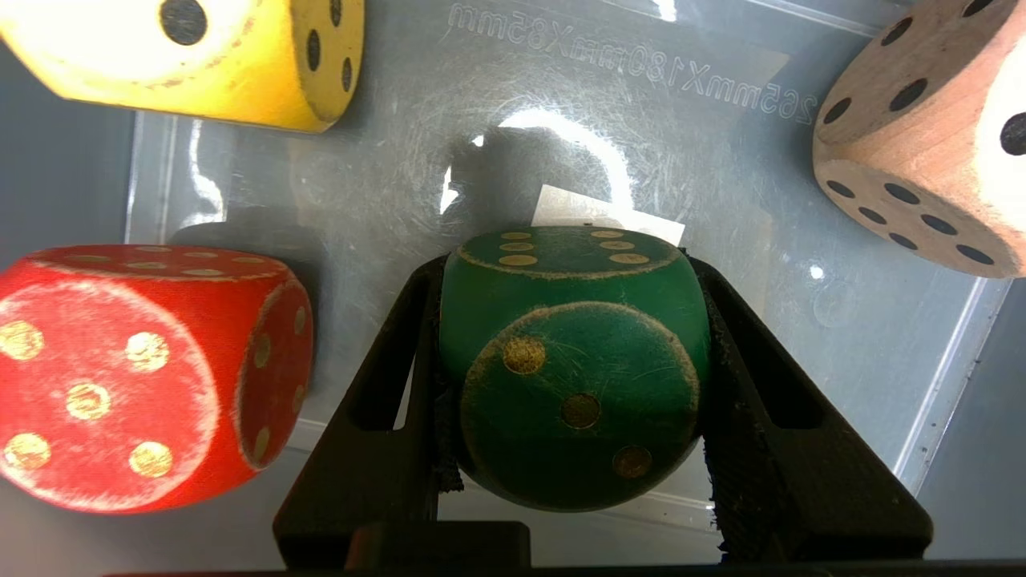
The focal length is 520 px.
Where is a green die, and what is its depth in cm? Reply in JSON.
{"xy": [575, 327], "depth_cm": 7.6}
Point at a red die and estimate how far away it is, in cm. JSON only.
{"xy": [158, 333], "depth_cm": 9.5}
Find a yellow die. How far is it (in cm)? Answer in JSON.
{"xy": [244, 61], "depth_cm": 8.6}
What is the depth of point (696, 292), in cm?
9.0
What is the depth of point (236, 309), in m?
0.103
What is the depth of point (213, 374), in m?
0.098
